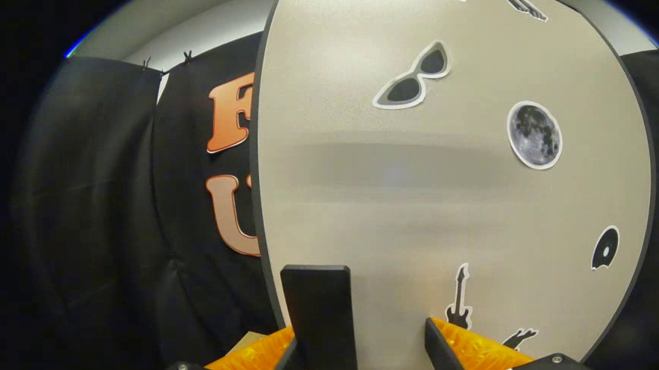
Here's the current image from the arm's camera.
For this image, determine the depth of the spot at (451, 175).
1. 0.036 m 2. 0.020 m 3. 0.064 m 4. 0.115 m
4.
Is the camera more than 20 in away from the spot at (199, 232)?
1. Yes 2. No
1.
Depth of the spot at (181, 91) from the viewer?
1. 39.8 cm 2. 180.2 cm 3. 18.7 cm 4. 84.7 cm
4.
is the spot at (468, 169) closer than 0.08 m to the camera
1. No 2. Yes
1.
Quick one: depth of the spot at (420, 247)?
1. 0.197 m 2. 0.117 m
2.
